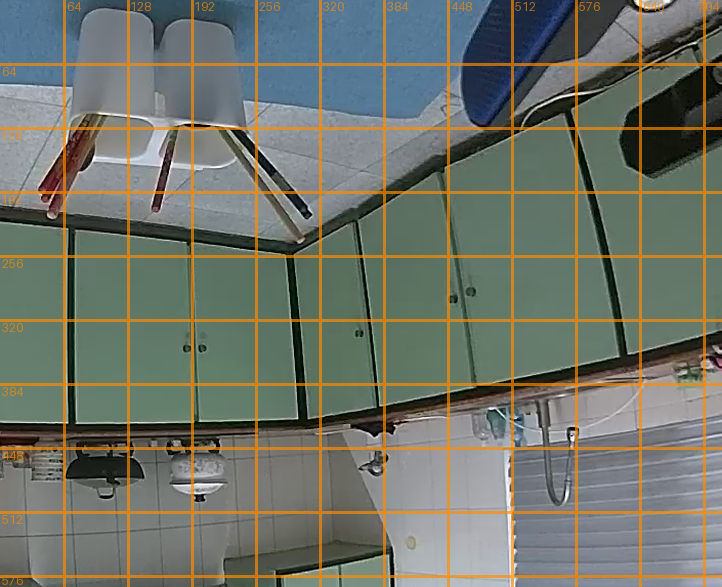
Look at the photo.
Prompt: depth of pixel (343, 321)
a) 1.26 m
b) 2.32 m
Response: b) 2.32 m

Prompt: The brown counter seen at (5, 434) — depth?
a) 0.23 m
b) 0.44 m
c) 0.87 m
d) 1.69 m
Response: d) 1.69 m

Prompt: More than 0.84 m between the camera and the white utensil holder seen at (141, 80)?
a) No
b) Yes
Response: a) No

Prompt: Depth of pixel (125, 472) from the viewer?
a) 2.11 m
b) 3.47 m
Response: a) 2.11 m

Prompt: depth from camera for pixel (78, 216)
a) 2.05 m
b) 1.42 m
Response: a) 2.05 m

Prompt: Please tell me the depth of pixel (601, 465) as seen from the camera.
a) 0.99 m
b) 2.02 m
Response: b) 2.02 m

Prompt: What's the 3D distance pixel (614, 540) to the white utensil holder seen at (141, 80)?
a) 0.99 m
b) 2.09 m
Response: b) 2.09 m

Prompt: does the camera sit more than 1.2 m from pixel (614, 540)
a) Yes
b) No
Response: a) Yes

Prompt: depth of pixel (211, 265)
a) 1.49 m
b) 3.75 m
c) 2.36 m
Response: c) 2.36 m

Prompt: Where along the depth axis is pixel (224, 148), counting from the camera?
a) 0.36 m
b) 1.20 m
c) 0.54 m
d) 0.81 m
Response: c) 0.54 m

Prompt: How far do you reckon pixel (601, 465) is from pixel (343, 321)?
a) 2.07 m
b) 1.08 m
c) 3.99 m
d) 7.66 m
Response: b) 1.08 m

